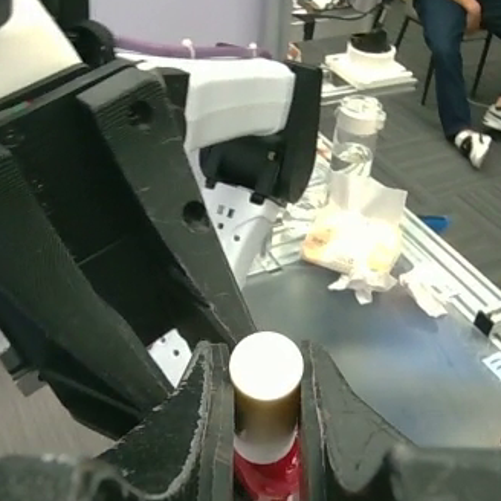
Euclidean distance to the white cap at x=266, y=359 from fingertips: 1 inch.
